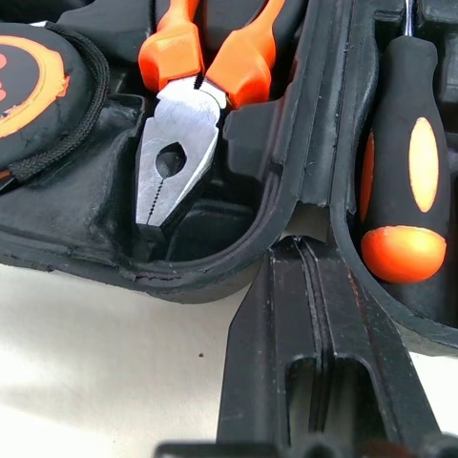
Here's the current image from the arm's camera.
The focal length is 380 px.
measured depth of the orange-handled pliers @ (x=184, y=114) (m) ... 0.109
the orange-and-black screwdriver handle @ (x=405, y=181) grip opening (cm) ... 2.3
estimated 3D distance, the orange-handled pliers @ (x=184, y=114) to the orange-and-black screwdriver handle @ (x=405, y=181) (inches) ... 2.6
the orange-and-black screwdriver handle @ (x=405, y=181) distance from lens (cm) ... 10.5
